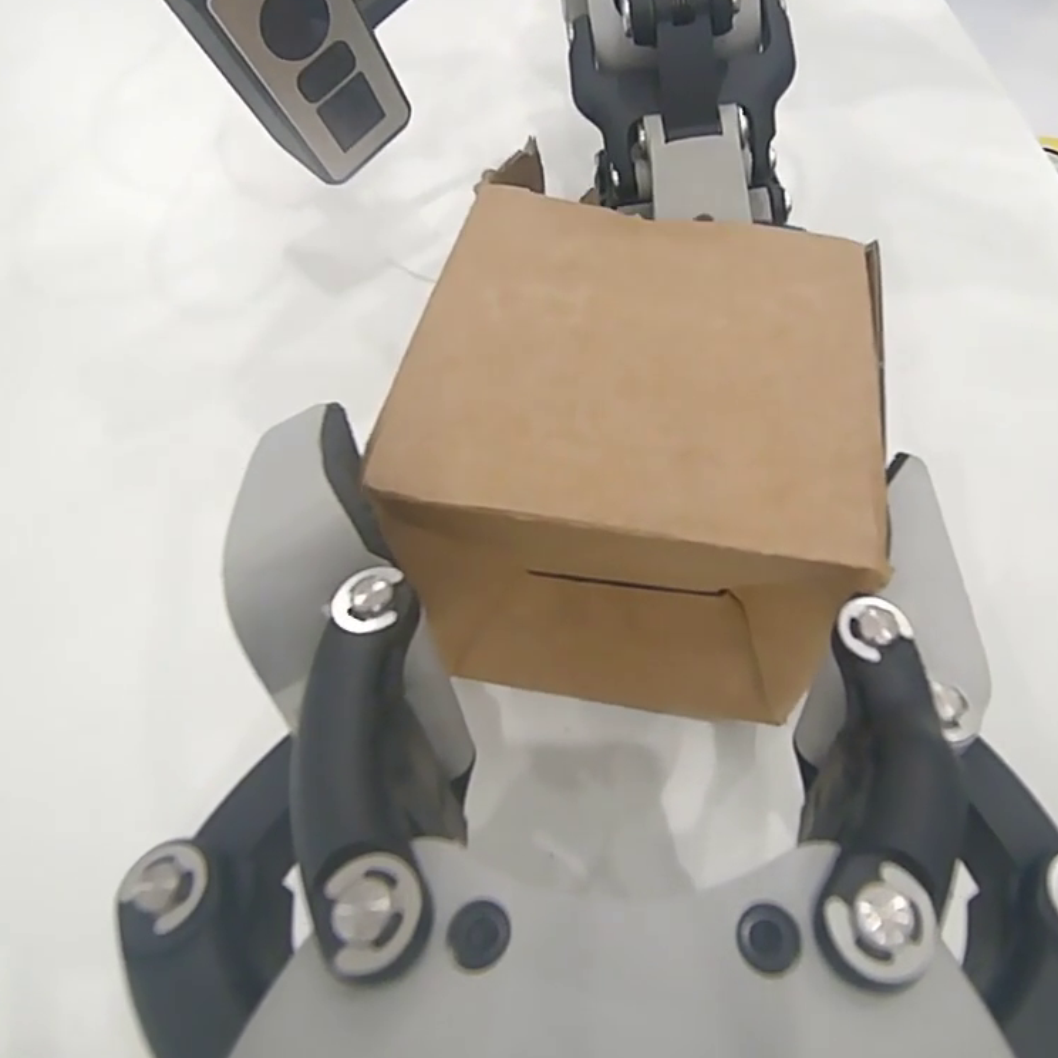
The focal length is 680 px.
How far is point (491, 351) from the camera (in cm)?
11.3
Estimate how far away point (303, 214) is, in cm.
24.3
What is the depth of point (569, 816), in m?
0.150
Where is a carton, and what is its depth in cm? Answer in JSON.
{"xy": [640, 374], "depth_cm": 11.3}
